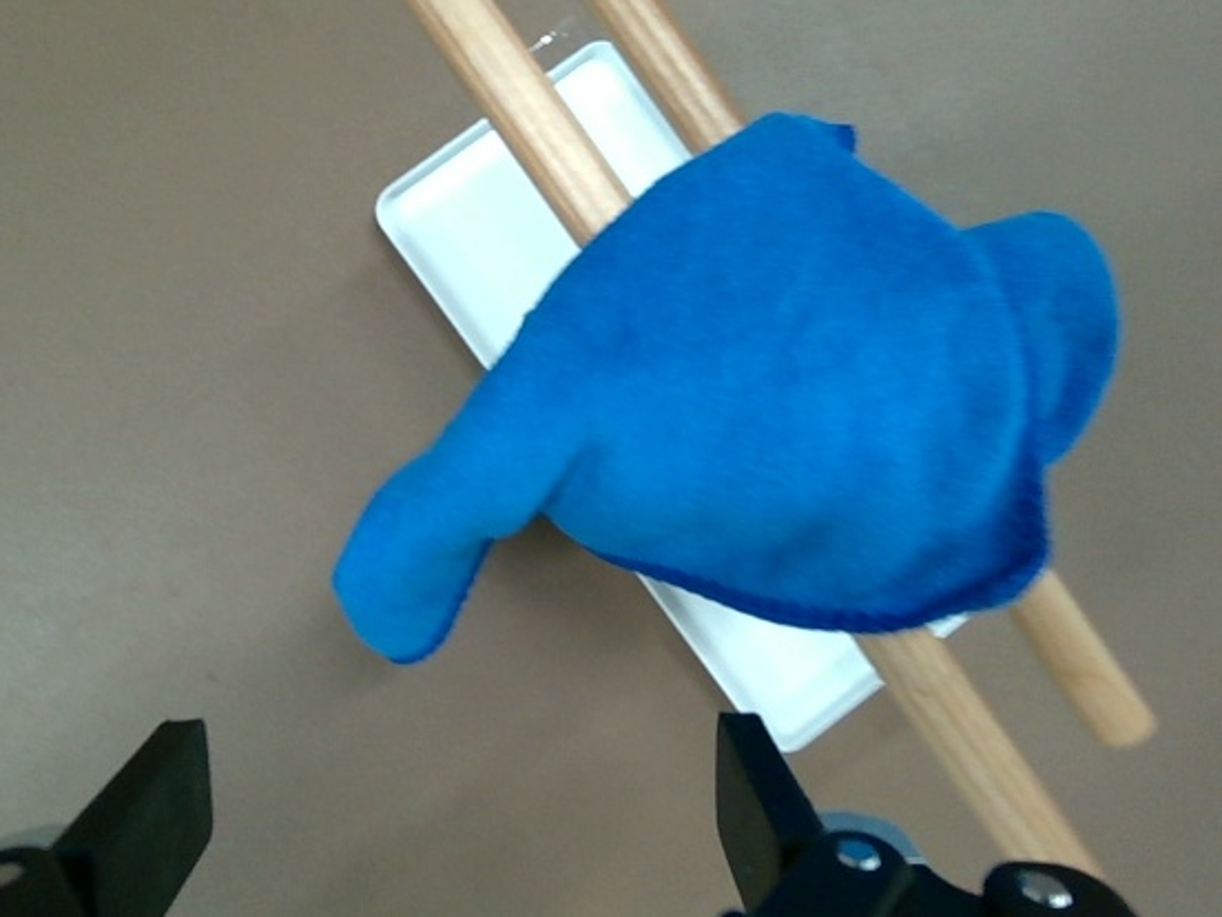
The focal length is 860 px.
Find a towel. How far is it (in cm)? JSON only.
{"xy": [791, 397], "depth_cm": 15.2}
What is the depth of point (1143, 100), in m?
0.311
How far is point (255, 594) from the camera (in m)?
0.297
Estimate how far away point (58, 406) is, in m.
0.298
